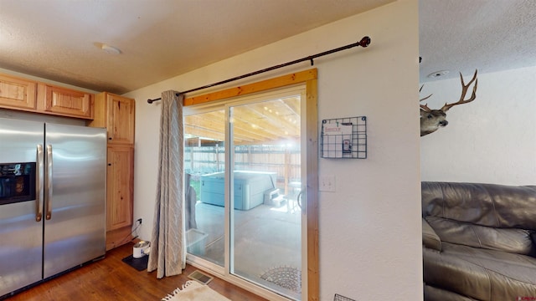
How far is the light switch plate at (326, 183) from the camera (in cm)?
145.9
